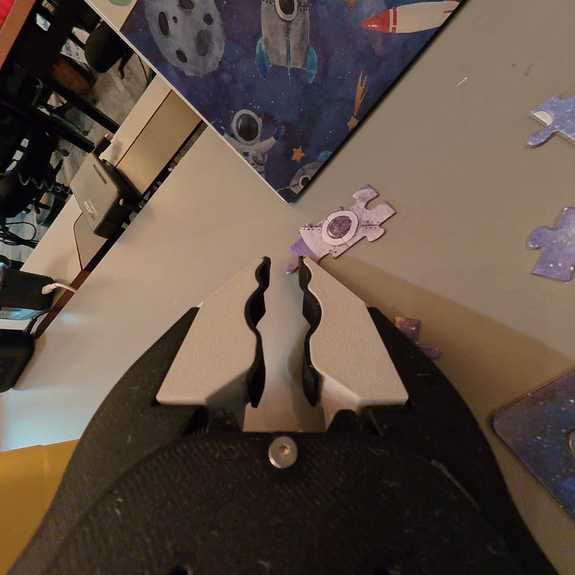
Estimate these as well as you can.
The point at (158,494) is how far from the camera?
4.4 centimeters
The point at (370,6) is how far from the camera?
12.6 centimeters
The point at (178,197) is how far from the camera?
23.9 centimeters
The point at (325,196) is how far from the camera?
16.0 centimeters
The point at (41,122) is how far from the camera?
129.6 centimeters
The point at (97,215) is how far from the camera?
26.7 centimeters
